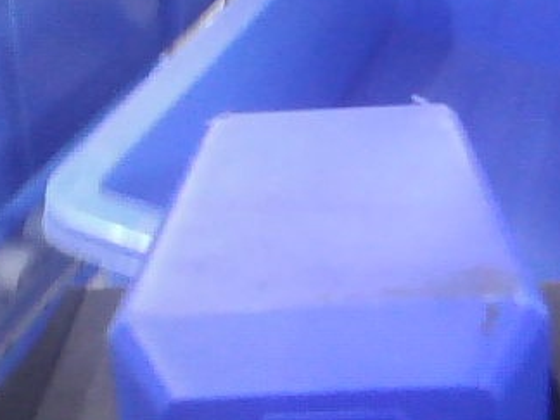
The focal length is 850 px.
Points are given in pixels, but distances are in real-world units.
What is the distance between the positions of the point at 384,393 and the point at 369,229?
2.4cm

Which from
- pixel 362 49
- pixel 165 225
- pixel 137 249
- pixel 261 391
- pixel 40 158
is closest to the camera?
pixel 261 391

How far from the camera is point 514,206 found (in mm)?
568

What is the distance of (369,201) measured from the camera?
0.098 metres

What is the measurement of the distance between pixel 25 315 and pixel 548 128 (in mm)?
384

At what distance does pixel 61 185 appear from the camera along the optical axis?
1.042ft

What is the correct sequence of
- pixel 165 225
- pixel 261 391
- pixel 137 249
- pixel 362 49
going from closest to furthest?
1. pixel 261 391
2. pixel 165 225
3. pixel 137 249
4. pixel 362 49

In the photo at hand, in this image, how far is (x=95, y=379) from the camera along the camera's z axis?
9.1 centimetres

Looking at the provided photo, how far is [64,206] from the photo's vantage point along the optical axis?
310 millimetres

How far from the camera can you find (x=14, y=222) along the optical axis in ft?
1.778

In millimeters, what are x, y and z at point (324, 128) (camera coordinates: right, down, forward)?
(6, -11, 120)

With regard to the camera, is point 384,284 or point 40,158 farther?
point 40,158

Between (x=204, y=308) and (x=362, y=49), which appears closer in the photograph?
(x=204, y=308)

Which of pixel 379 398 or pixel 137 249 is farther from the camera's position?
pixel 137 249

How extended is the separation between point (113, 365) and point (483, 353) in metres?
0.032

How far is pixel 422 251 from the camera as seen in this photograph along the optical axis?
86mm

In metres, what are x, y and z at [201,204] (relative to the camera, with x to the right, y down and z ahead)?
(-0.009, -0.001, 0.100)

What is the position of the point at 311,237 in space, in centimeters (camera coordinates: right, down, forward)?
(0.3, 0.3, 9.1)

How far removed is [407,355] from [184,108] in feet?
0.988

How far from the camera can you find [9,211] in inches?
21.14

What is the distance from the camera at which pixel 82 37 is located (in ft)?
1.712

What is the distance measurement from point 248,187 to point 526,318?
0.040 meters

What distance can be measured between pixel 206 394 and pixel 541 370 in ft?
0.101
